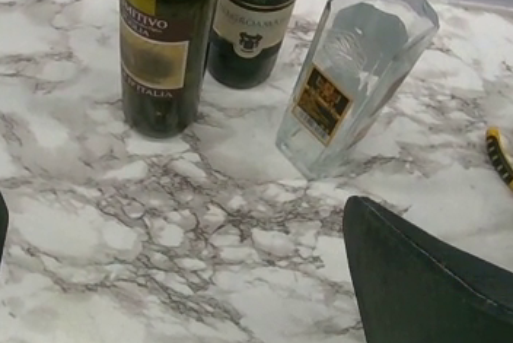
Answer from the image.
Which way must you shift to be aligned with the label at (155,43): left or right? left
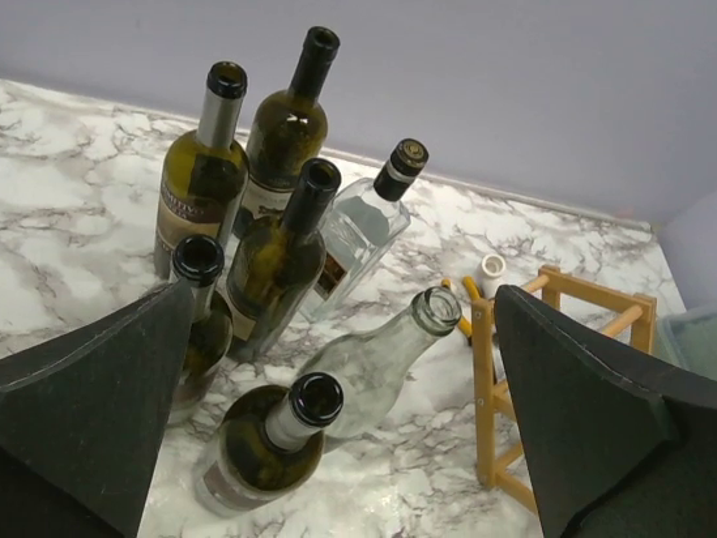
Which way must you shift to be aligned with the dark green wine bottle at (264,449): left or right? left
